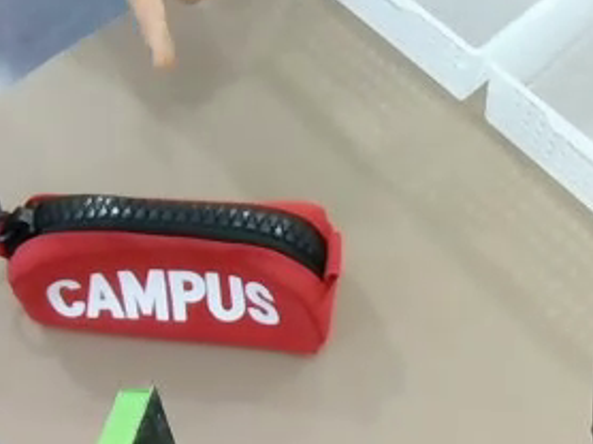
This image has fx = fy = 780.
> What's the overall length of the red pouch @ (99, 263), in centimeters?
The overall length of the red pouch @ (99, 263) works out to 19.9 centimetres.
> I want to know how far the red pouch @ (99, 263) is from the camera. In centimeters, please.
The distance from the camera to the red pouch @ (99, 263) is 45.7 centimetres.
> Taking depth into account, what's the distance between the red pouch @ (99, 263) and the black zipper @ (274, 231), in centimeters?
The segment joining the red pouch @ (99, 263) and the black zipper @ (274, 231) has a length of 11.4 centimetres.
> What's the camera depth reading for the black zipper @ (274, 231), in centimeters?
Looking through the camera, the black zipper @ (274, 231) is about 43.5 centimetres away.
